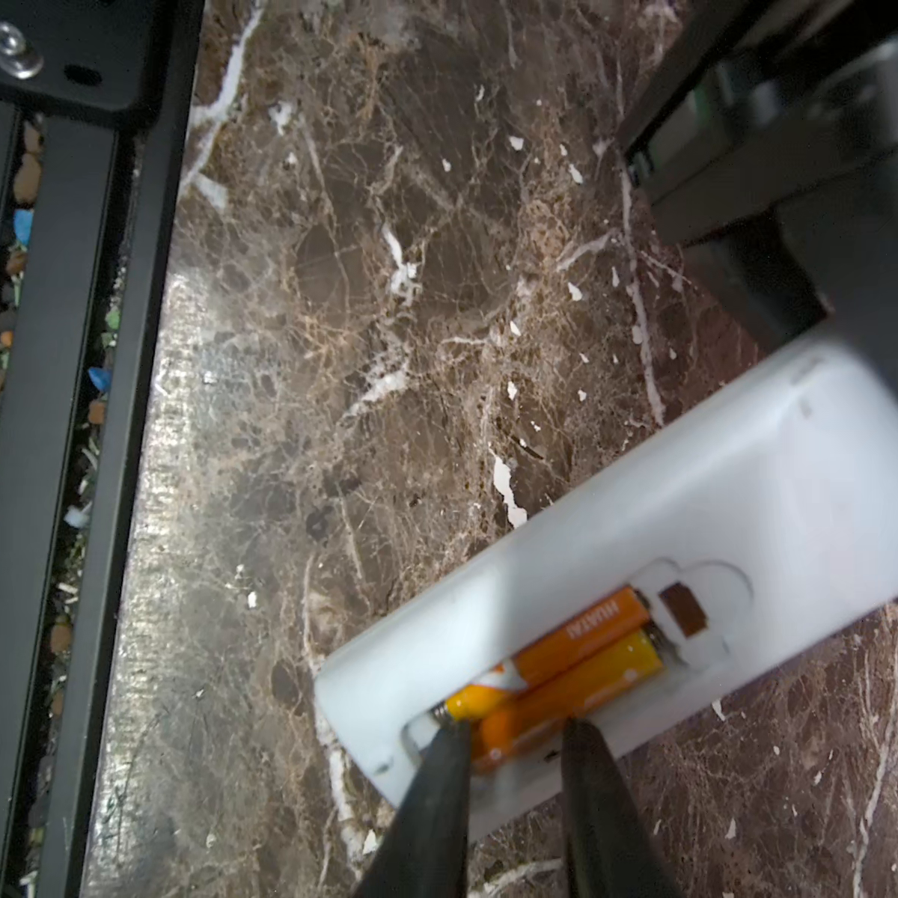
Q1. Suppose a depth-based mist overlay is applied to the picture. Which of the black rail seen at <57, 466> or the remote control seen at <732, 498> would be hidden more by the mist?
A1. The black rail.

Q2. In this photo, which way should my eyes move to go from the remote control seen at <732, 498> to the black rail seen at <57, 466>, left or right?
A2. Left.

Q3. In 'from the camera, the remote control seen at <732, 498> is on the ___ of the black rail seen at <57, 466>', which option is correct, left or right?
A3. Right.

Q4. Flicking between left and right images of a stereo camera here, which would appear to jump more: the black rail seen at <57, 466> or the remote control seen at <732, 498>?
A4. The remote control.

